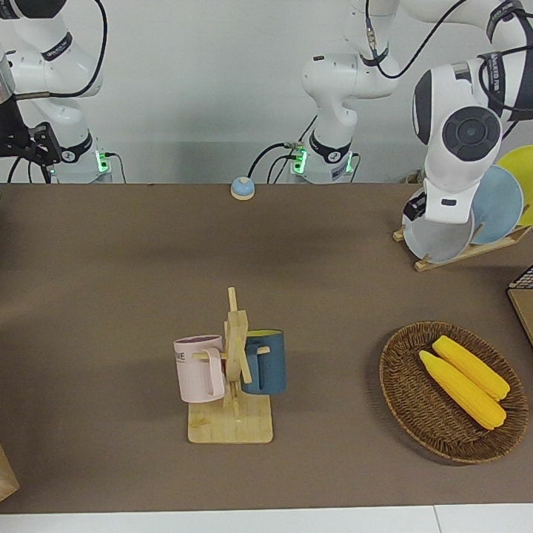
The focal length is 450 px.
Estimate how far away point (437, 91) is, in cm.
64.9
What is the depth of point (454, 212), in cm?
73.2
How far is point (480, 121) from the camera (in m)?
0.596
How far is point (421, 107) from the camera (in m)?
0.668
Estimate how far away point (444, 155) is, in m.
0.627
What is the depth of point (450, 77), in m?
0.645
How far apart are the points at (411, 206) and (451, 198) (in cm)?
11.3
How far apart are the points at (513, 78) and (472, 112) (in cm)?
8.8
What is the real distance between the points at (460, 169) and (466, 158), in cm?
2.3
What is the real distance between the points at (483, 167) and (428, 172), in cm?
9.7
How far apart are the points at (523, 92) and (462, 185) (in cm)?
14.4
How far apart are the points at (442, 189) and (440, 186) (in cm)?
1.3
